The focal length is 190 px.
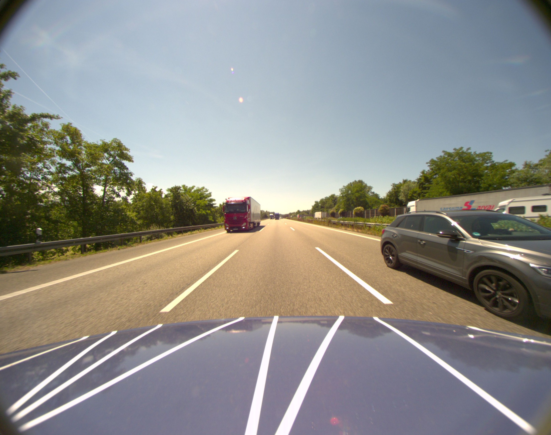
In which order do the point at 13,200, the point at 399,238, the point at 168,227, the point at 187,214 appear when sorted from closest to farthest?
the point at 399,238 < the point at 13,200 < the point at 168,227 < the point at 187,214

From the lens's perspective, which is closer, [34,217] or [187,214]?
[34,217]

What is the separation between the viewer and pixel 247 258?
7.69 metres

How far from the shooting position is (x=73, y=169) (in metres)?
13.8

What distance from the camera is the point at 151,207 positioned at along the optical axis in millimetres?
21885

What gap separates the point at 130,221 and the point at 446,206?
1318 inches

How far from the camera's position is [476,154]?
111 ft

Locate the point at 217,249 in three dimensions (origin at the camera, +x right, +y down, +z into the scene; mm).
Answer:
(-3114, 1581, 10218)

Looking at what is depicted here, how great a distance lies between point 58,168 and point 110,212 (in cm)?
415

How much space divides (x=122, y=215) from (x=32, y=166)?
535 centimetres

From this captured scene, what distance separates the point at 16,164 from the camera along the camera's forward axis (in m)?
9.65

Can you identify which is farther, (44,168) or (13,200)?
(44,168)

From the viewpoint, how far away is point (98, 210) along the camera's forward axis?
42.1 ft

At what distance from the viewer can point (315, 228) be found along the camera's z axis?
75.2ft

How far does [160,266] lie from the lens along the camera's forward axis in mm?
6848

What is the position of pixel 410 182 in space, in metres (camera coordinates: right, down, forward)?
(30.73, -8.42, 44.33)

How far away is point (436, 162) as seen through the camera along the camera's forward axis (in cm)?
3350

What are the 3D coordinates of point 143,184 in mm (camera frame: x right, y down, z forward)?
(-11490, -3071, 16713)

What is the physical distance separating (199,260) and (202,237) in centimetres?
966

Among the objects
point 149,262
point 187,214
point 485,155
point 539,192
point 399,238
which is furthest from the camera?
point 485,155

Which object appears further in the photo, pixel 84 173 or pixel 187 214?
pixel 187 214

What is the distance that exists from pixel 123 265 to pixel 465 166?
4239 cm

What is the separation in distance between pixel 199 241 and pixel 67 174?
31.2 ft
